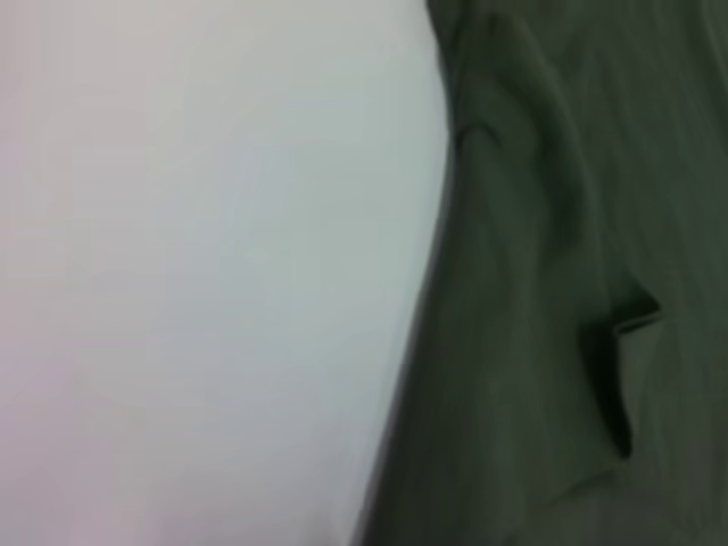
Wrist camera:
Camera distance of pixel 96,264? 170 millimetres
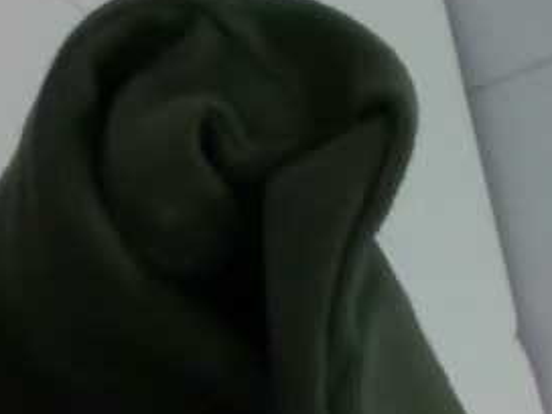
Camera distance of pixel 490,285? 793 millimetres
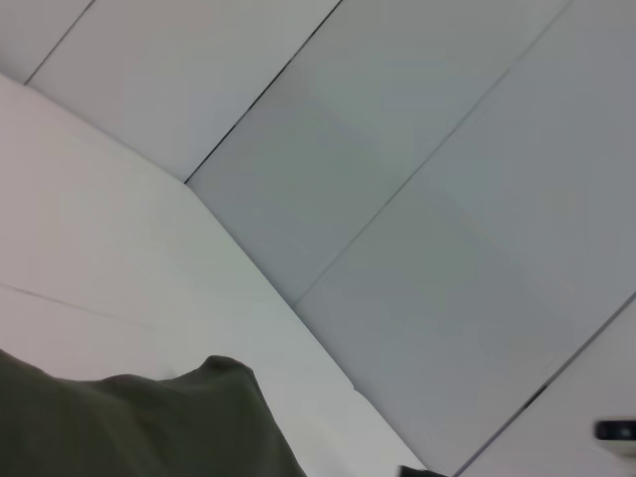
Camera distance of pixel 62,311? 456 millimetres
